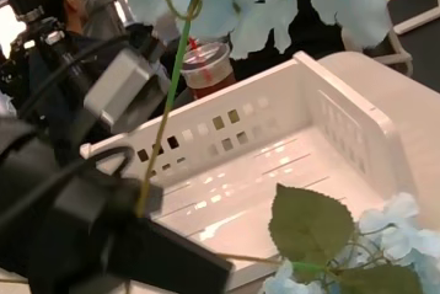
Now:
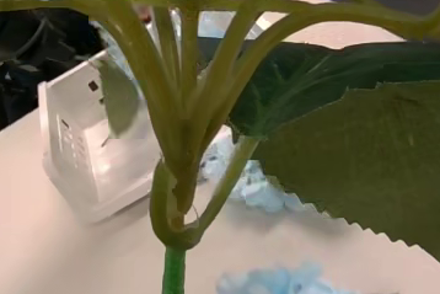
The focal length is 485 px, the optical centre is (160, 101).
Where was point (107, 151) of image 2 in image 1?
hidden
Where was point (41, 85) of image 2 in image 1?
[83, 147]
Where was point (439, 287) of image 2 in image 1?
out of view
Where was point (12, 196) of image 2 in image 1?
hidden
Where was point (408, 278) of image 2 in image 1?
out of view
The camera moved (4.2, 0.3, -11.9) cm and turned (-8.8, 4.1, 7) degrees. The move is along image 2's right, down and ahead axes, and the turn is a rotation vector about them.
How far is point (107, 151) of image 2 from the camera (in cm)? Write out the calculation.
Same point in image 1: hidden, so can't triangulate
Depth ≈ 80.6 cm
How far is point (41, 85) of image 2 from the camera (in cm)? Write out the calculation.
Same point in image 1: (83, 147)
Lens distortion: small
Without the rotation = (83, 147) rotated by (8.8, -4.1, -7) degrees = (49, 84)
Shift in x = 49 - 41 = 8 px, too small to triangulate
Depth ≈ 84.9 cm
